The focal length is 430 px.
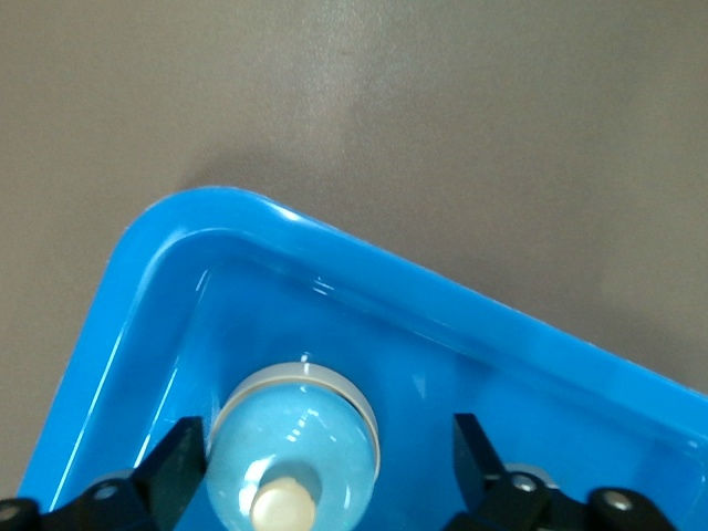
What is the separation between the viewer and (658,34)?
0.16m

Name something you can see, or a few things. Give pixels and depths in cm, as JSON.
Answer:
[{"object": "blue bell", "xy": [297, 443], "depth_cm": 13.5}]

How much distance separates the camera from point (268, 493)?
12.5 cm

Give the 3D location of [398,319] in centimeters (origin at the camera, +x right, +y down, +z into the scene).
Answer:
(1.6, 2.0, 16.2)

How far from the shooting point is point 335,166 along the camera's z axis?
0.16 meters

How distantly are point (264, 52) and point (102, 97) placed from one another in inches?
2.46

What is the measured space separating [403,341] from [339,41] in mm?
115

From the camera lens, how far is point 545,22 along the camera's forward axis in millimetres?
157

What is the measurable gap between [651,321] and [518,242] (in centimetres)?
6.6

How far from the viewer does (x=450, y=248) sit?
6.60 inches

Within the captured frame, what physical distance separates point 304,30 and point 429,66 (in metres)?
0.05

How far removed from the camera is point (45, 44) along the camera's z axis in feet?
0.51

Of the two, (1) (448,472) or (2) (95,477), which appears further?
(1) (448,472)

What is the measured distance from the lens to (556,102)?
0.16 m

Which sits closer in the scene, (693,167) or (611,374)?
(611,374)

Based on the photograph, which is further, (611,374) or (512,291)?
(512,291)

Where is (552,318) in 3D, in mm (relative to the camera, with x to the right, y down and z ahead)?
(79, 21, 173)

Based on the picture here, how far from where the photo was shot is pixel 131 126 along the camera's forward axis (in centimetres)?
15.8
